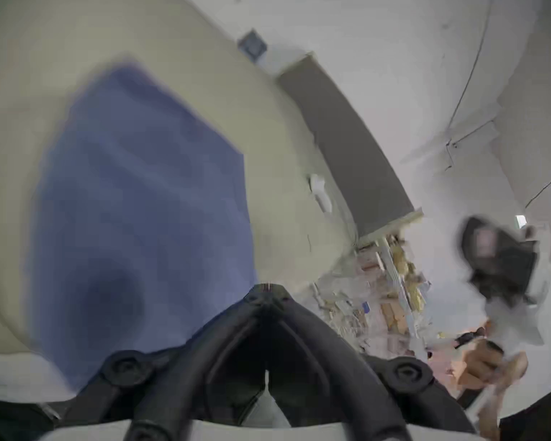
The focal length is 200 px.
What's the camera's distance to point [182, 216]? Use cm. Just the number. 18.8
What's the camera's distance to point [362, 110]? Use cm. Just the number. 188.7
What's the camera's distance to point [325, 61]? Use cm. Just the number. 116.9
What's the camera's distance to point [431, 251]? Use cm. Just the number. 371.8
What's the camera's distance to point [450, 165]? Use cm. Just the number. 363.8
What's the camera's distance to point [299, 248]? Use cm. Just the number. 41.5
